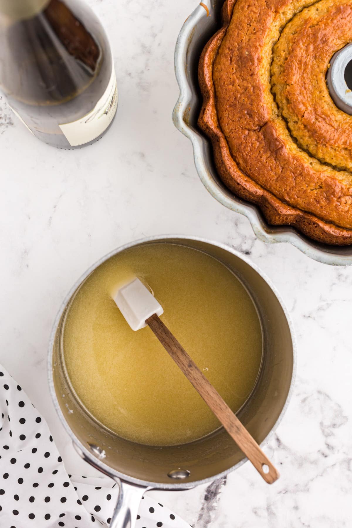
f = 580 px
* **the spatula max extent:** 18.2cm
* **the pot interior real width:** 17.2cm
* **the butter glaze liquid real width:** 16.2cm
* **the white silicone spatula head width estimate:** 2.8cm
